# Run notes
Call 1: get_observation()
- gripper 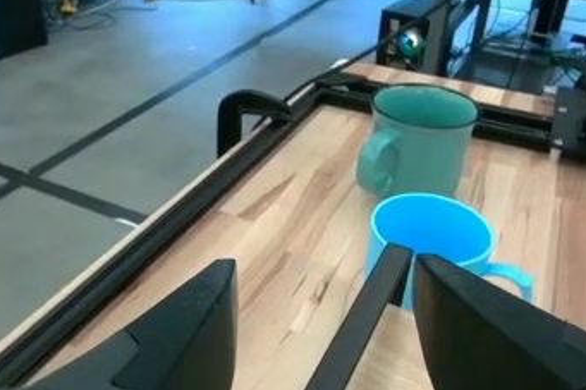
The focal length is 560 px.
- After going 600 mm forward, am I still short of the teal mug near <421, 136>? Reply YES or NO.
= NO
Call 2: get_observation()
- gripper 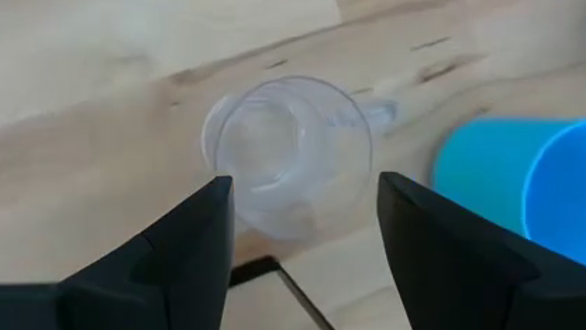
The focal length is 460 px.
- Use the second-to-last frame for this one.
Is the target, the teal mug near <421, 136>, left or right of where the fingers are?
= right
